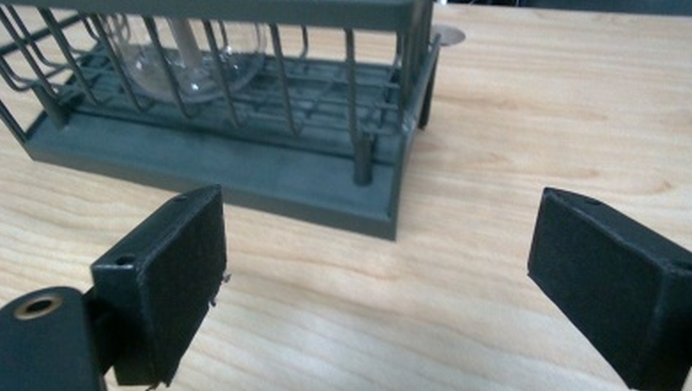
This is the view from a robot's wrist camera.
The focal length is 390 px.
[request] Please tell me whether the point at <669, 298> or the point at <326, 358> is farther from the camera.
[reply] point at <326, 358>
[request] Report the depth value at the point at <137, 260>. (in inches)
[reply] 2.4
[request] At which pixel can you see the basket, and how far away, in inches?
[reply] <230, 168>, 7.7 inches
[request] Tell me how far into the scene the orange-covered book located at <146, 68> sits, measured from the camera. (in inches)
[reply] not in view
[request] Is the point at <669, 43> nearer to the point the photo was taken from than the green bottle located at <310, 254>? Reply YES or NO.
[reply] no green bottle visible
